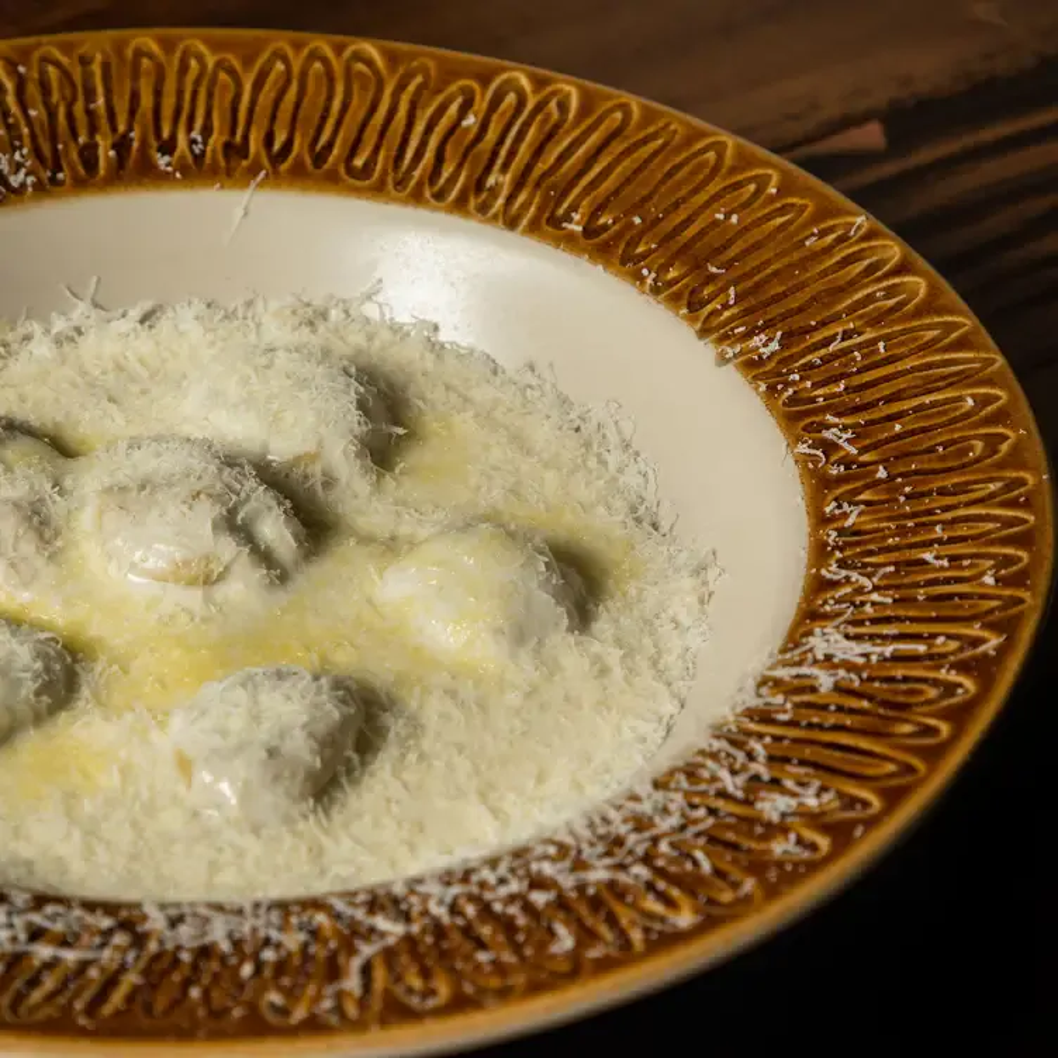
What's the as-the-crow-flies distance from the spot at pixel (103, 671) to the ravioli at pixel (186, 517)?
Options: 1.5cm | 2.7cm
2.7cm
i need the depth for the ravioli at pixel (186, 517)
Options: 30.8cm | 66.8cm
30.8cm
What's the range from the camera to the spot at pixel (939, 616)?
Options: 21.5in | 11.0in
11.0in
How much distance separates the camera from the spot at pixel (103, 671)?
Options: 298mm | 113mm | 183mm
298mm
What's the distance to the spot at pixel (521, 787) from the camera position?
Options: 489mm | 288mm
288mm
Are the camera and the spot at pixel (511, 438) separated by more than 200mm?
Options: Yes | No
Yes
